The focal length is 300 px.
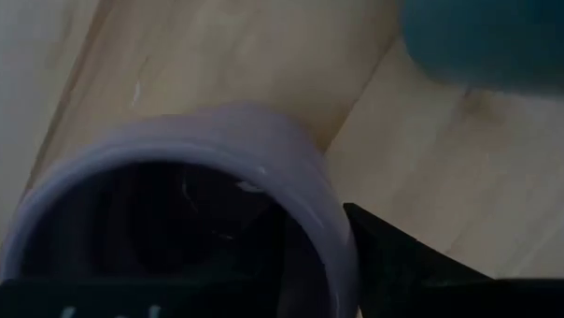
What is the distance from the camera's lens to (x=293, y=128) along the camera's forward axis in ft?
0.530

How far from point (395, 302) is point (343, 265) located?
0.014 metres

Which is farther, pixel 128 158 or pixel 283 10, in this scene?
pixel 283 10

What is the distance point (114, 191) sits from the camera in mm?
110

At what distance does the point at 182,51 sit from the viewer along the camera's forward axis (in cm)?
16.4

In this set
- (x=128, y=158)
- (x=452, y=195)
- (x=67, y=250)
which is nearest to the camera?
(x=128, y=158)

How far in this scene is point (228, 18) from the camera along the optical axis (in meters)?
0.160

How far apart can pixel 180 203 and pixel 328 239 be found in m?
0.102

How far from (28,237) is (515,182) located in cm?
22.7

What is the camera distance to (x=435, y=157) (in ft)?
0.575

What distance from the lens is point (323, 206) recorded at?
0.074m

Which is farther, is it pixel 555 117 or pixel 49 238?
pixel 555 117

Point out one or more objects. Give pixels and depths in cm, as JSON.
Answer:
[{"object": "lilac mug", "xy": [175, 181], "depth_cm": 15.1}]

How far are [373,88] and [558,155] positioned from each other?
0.389ft

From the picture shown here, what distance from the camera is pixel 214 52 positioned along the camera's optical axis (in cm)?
16.4

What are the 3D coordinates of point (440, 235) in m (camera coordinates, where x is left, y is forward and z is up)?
(-0.100, 0.187, -0.048)

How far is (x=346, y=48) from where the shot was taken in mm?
162

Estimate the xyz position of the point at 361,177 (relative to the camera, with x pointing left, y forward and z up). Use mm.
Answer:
(-48, 179, -11)
